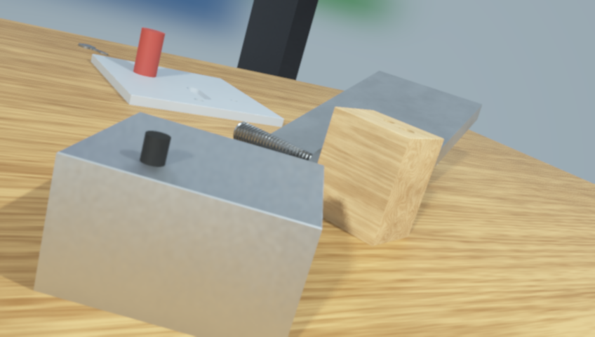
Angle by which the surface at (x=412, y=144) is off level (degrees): 90
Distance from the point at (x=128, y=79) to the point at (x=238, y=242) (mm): 432
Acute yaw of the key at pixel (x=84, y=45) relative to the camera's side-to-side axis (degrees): 29
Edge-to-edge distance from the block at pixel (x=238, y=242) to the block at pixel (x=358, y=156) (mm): 74
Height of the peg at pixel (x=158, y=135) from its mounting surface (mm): 11
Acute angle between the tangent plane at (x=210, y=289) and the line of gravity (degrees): 0
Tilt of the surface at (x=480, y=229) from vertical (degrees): 90
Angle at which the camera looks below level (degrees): 16
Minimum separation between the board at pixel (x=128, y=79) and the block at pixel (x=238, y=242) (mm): 252
